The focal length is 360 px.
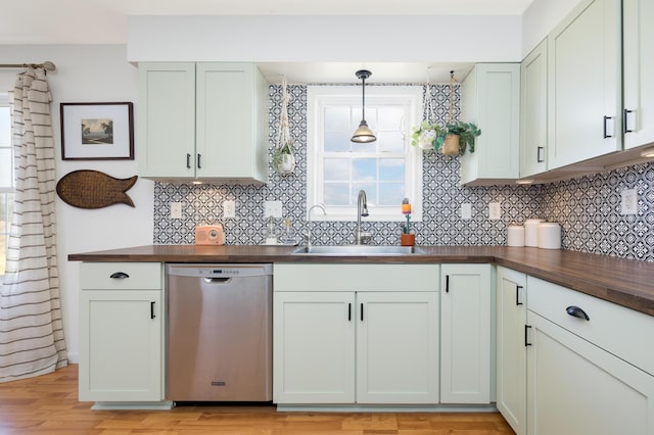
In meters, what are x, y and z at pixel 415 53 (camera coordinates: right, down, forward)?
(0.59, -1.09, 2.41)

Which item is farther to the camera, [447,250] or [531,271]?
[447,250]

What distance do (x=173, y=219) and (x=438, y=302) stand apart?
2037mm

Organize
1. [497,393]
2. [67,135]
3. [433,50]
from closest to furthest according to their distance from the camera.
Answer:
[497,393]
[433,50]
[67,135]

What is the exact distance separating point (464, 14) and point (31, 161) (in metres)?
3.25

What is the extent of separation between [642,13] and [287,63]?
184 centimetres

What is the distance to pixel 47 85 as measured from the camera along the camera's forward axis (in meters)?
2.83

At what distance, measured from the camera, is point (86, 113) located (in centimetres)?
286

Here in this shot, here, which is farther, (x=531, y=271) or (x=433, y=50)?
(x=433, y=50)

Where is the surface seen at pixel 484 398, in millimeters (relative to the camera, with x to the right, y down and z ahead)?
(897, 1030, 2062)

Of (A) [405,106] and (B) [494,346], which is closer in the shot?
(B) [494,346]

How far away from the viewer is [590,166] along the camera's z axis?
1952mm

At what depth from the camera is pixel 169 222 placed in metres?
2.83

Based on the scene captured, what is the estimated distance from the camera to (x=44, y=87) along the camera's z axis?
2.78 meters

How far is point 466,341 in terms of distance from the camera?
2.06 m

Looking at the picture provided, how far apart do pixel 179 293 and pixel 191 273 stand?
5.6 inches

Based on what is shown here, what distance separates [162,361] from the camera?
211 cm

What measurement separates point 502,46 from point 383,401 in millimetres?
2357

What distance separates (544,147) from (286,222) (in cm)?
175

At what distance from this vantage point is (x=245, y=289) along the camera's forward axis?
209 centimetres

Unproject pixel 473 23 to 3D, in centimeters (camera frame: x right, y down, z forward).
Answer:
(97, -128, 241)

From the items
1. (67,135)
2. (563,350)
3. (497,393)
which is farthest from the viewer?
(67,135)

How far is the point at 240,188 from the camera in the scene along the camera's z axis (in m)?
2.80
